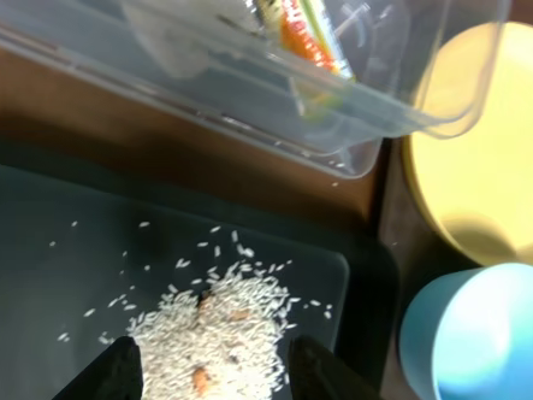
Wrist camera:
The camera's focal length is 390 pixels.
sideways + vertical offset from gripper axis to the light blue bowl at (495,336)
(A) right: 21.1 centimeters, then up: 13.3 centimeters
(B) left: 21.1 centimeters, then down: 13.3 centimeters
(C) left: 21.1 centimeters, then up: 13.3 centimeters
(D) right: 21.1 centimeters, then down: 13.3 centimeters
D
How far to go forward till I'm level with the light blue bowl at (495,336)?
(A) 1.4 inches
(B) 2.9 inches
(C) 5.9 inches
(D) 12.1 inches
C
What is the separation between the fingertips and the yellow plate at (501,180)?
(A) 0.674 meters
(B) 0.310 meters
B
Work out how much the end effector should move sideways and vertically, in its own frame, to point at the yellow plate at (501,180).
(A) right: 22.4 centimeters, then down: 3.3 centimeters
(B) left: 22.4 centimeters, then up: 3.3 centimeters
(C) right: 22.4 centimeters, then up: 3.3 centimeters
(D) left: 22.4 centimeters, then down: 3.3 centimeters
A
